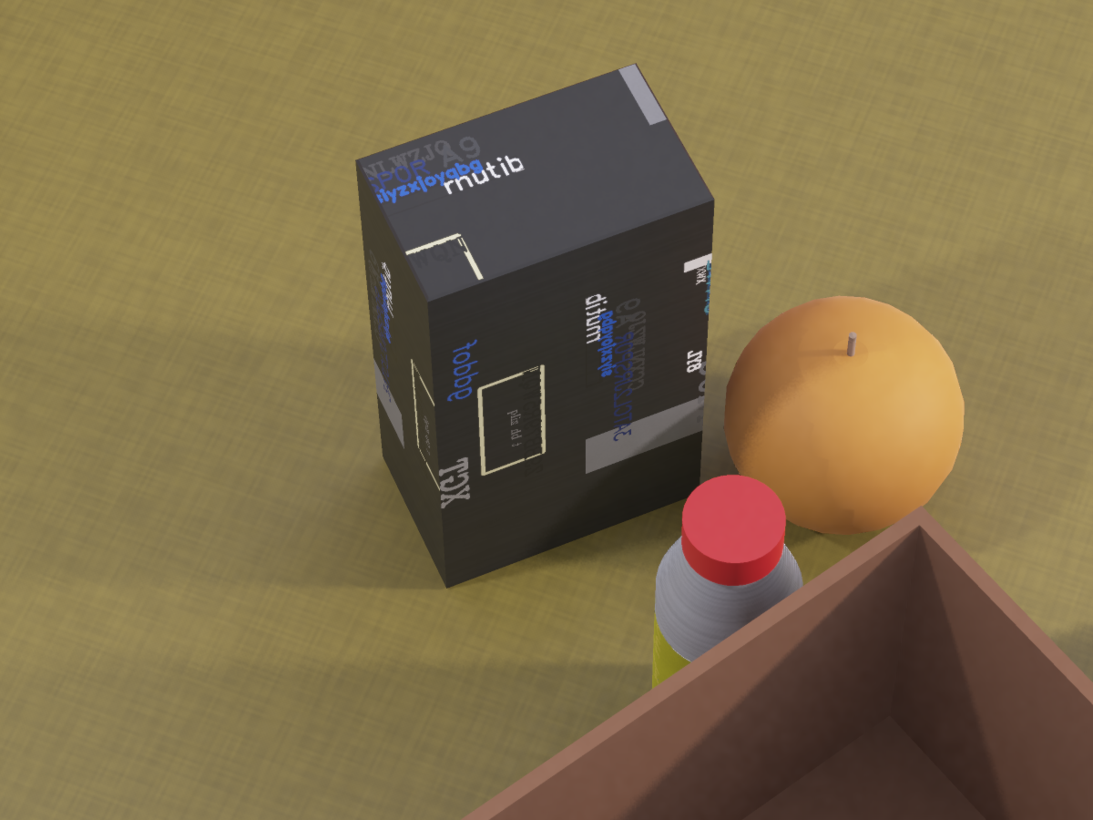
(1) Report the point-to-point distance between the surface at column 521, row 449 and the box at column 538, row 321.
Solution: Around 6.7 cm, point to point.
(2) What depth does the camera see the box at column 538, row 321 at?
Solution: Looks like 102.2 cm.
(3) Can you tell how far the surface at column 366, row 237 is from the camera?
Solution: 104.4 cm or so.
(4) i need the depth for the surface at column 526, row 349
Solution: Roughly 103.1 cm.
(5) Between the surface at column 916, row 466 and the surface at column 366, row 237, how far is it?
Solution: 19.3 cm
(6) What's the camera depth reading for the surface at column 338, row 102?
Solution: 123.9 cm or so.
